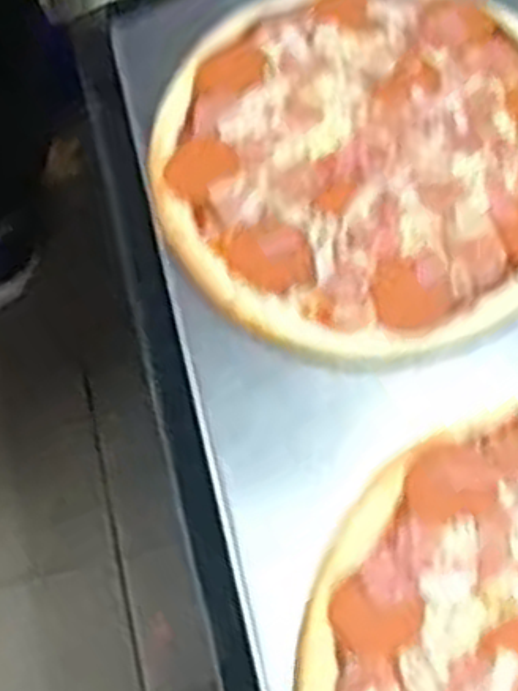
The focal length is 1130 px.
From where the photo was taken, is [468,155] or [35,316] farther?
[35,316]

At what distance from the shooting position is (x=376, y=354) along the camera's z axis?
624 mm

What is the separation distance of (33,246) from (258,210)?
1.092m

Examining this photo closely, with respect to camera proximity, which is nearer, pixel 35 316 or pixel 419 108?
pixel 419 108

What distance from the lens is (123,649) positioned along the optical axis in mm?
1509

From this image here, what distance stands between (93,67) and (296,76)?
154 mm

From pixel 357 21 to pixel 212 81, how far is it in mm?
101

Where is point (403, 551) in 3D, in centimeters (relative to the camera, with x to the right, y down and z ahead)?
(7.0, 10.0, 54.2)

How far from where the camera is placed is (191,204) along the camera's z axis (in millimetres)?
654

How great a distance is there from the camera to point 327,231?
2.097ft

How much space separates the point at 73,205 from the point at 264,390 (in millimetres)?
1101

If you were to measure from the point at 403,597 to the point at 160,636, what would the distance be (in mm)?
1027

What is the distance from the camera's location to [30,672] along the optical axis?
60.19 inches

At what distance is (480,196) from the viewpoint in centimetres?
64.5

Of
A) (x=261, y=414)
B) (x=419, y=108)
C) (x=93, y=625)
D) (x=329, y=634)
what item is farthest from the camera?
(x=93, y=625)

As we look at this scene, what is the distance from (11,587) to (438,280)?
1.093 m

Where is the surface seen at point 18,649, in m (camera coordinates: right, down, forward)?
(-0.323, 0.410, 1.540)

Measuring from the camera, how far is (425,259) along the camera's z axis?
630 mm

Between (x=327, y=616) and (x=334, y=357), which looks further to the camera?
(x=334, y=357)

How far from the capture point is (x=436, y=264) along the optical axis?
628 mm

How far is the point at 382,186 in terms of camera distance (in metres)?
0.647

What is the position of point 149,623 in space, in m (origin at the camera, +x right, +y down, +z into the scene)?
(-0.146, 0.373, 1.512)

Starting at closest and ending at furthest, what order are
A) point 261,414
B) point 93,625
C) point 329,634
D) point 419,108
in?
point 329,634 < point 261,414 < point 419,108 < point 93,625
